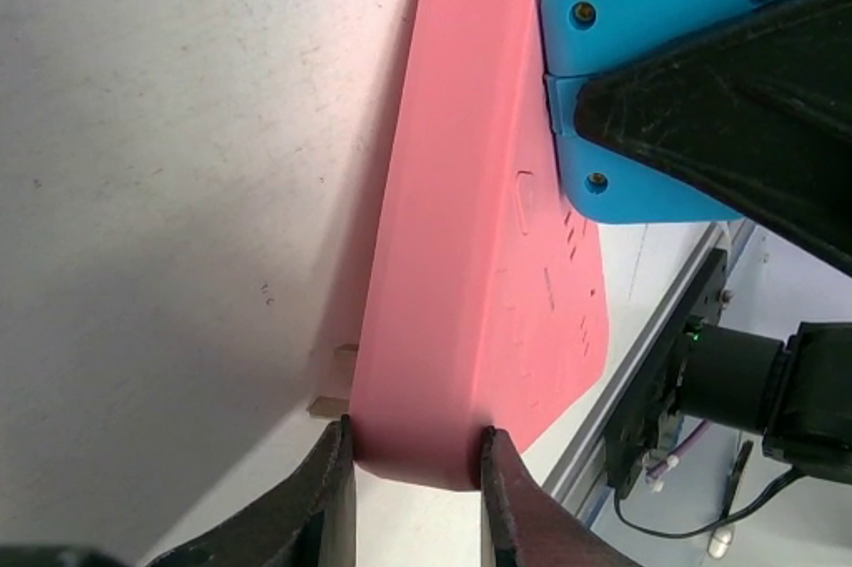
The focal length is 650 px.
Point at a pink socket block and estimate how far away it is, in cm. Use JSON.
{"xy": [483, 335], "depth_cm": 13.9}
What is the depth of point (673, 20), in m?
0.14
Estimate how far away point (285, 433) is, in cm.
16.2
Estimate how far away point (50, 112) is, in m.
0.10
